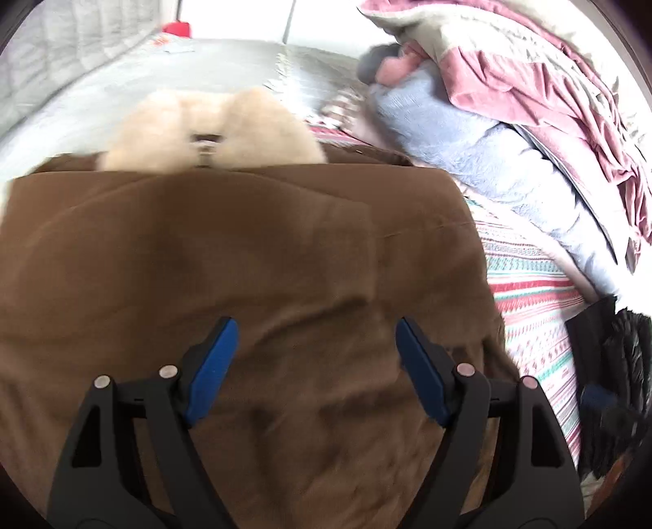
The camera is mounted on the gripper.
Is point (321, 127) farther from the camera than point (469, 73), or is it the other way around?
Answer:
point (321, 127)
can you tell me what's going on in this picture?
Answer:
a two-fingered gripper hovers over a brown garment with a fluffy cream collar laid out on a bed, with a pile of blankets and clothes off to the right.
For the log: distance between the cream fleece collar at (212, 130) and point (321, 127) in cm? Round it.
Answer:
19
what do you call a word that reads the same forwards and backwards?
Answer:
it's called a palindrome, like "level".
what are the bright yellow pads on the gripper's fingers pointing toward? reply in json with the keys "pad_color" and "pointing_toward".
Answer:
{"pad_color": "blue, not yellow", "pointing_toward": "the brown garment"}
Estimate the camera's range to point (338, 300). (in cm) Round it.
Answer:
18
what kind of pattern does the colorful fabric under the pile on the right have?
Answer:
it has multicolored stripes, with red, pink and teal bands on a light background.
How far does the cream fleece collar at (212, 130) lie from the point of view of this shot in cm? Round it.
Answer:
27
